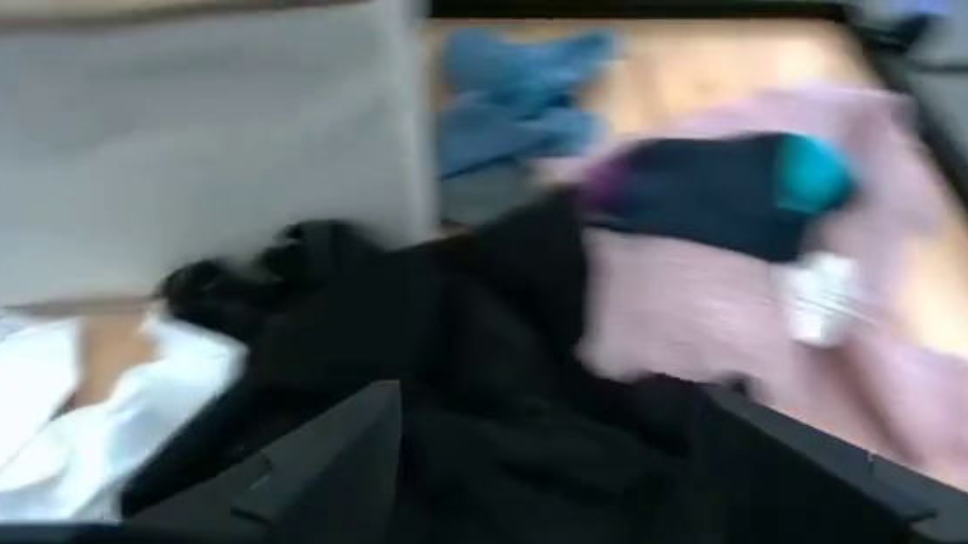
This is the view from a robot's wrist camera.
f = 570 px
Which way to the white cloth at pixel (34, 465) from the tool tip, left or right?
left
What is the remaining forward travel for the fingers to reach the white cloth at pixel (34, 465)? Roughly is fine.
14 cm
